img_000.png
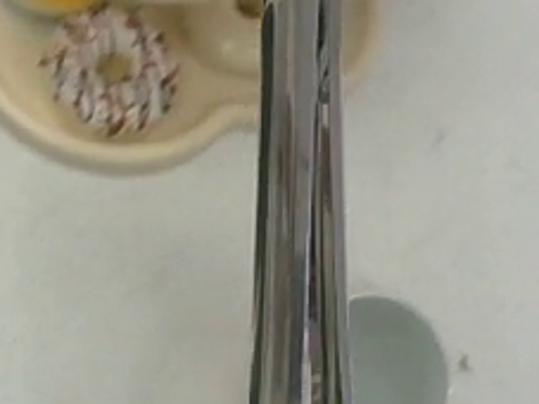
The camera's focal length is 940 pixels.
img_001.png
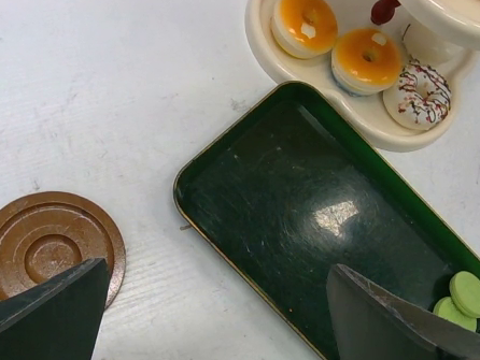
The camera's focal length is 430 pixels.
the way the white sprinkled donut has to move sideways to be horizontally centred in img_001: left.
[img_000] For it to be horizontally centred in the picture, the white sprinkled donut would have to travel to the right.
